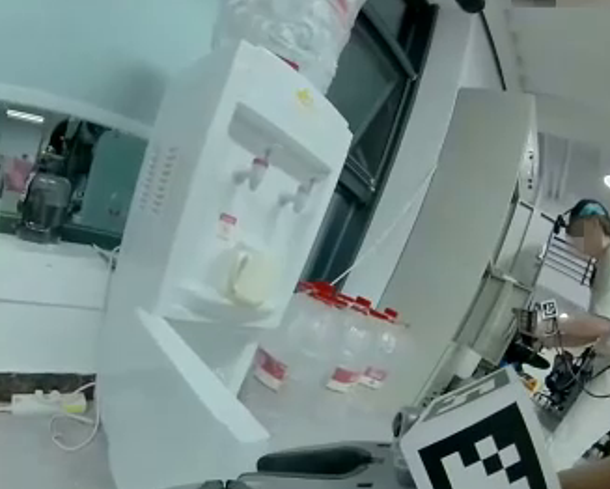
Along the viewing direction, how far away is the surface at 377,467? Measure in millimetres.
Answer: Around 146 millimetres.
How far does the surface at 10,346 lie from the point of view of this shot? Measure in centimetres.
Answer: That's 37.8 centimetres.
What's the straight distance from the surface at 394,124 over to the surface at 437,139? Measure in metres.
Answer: About 0.265 metres.
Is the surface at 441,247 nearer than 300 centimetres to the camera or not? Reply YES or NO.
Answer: YES.
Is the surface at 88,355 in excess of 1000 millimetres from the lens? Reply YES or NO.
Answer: NO.
